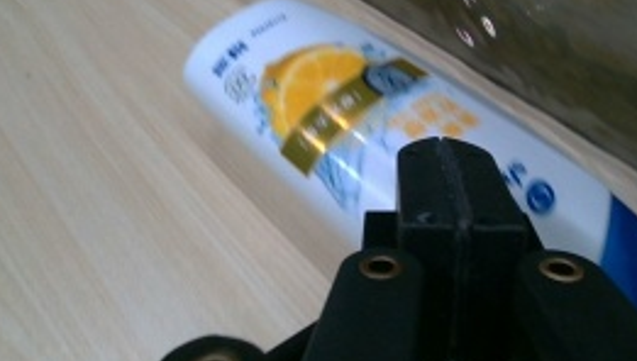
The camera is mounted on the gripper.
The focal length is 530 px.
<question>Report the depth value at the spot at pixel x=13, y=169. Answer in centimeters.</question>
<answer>22.3 cm</answer>
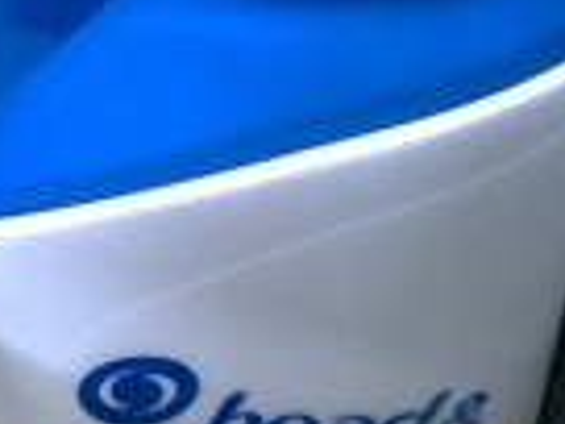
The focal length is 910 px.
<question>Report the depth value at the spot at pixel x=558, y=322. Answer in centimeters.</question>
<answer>8.4 cm</answer>
